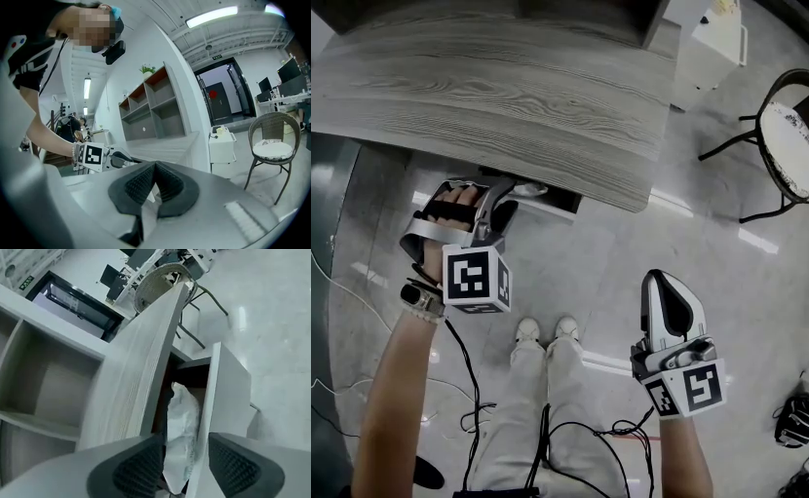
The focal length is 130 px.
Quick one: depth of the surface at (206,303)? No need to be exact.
130 centimeters

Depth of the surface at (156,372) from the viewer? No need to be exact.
12 centimeters

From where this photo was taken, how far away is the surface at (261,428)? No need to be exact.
51 centimeters

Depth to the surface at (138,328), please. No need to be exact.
23 centimeters

